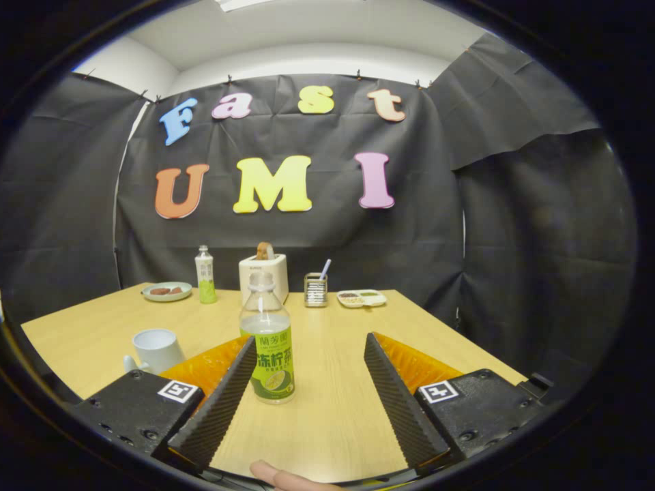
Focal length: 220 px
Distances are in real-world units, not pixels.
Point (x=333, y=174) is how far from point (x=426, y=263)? 63.1 centimetres
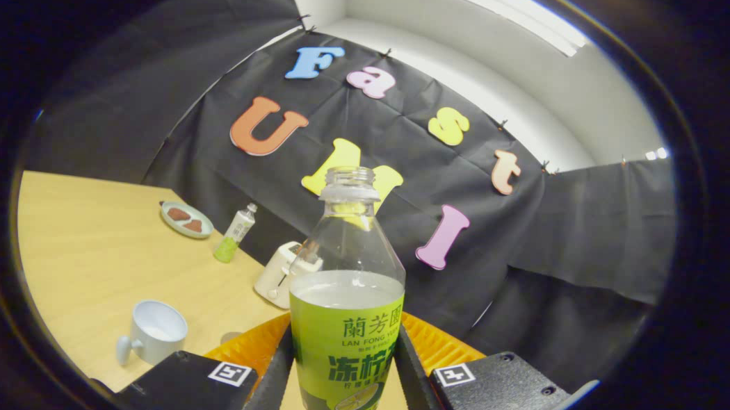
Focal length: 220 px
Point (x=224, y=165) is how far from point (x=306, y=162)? 36.5 centimetres
